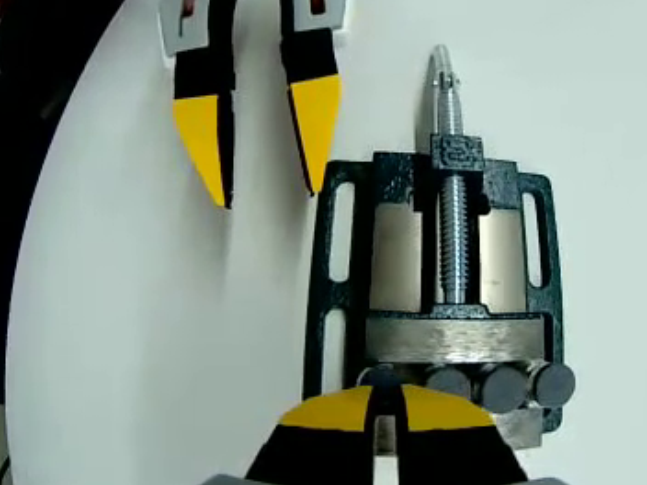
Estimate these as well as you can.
distance the surface at column 265, row 394 to the surface at column 239, row 226 - 4 in
Distance (the vise at column 340, row 245, the surface at column 410, row 41) - 6 in
distance the surface at column 407, row 289 to the surface at column 164, row 463 - 7 in
